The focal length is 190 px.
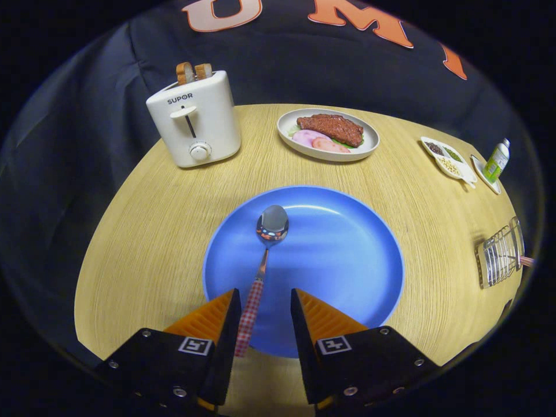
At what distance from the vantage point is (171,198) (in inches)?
10.29

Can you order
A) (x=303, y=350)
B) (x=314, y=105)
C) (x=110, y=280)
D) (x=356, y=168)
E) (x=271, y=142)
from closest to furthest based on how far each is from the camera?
(x=303, y=350) < (x=110, y=280) < (x=356, y=168) < (x=271, y=142) < (x=314, y=105)

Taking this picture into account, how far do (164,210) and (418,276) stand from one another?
36.0 cm

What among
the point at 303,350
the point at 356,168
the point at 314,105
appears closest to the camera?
the point at 303,350

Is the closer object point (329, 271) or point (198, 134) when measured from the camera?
point (329, 271)

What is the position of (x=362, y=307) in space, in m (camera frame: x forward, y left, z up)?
(0.146, -0.084, -0.107)

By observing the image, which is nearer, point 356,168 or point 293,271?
point 293,271

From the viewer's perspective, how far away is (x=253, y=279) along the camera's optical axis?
0.578 ft

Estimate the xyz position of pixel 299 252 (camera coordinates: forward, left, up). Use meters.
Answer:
(0.195, -0.023, -0.053)

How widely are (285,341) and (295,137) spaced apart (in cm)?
34.1

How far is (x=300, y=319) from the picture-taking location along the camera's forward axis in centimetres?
9.5

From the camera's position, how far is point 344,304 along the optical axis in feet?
0.50

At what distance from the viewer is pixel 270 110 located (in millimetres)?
453

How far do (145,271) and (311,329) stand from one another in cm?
21.5

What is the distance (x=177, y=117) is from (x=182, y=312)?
27.5cm

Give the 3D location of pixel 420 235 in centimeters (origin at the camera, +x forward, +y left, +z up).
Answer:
(20.3, -19.6, -3.9)

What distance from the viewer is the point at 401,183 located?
0.870 ft

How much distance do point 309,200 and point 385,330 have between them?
7.29 inches

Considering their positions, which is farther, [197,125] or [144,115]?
[144,115]

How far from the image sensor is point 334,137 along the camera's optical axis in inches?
12.71

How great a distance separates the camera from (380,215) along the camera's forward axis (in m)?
0.23

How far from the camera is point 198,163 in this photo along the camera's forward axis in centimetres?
29.1

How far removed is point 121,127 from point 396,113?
1.01 meters
